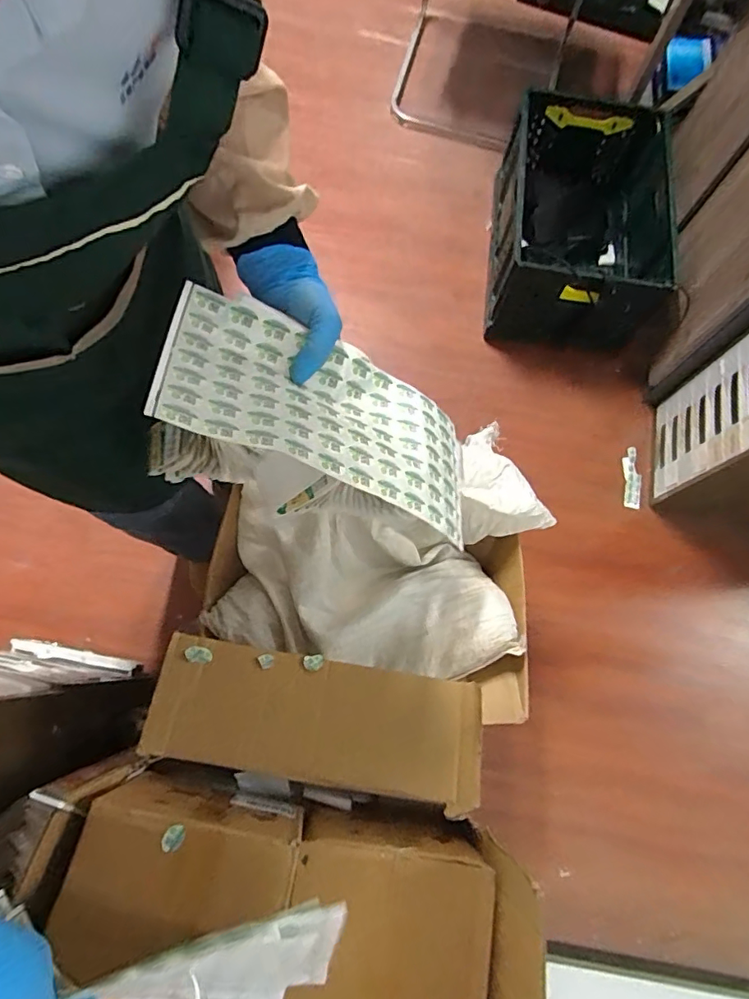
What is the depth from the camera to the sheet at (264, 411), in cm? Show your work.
Opposite edges: (165, 340), (462, 467)
Real size across the view ≈ 26.3 cm
Size in pixels = √((462 - 165)² + (467 - 340)²) = 323 px
Focal length ≈ 520 px
Distance from the camera = focal length × real size / size in pixels = 520 × 26.3 / 323 = 42.3 cm
